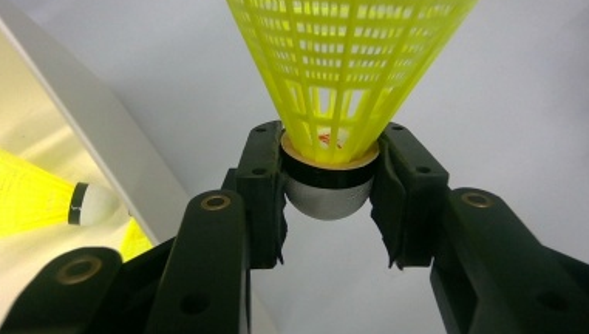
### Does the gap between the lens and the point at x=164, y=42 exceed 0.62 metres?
No

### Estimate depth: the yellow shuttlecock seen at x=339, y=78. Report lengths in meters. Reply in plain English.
I'd estimate 0.070 metres.

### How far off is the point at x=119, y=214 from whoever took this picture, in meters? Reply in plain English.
Around 0.234 metres.

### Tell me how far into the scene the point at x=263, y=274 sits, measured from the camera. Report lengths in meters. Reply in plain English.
Roughly 0.242 metres from the viewpoint.

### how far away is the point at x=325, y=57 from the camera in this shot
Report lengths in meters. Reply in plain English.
0.066 metres.

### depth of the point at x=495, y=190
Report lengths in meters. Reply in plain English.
Its depth is about 0.268 metres.

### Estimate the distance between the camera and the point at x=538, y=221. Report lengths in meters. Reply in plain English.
The camera is 0.270 metres from the point at x=538, y=221.

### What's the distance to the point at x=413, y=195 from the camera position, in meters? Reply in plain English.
The camera is 0.079 metres from the point at x=413, y=195.

